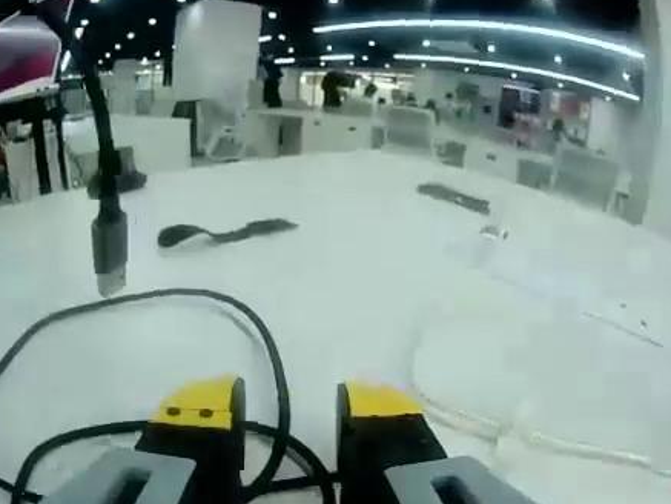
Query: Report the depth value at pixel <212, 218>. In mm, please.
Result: ~334 mm
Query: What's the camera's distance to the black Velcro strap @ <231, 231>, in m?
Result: ~0.31 m
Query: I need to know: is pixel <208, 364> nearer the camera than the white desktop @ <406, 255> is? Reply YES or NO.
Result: YES
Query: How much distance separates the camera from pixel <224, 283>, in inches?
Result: ~9 in
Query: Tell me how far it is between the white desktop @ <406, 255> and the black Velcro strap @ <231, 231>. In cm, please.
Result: ~17 cm
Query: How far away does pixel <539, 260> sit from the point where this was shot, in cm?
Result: ~32 cm
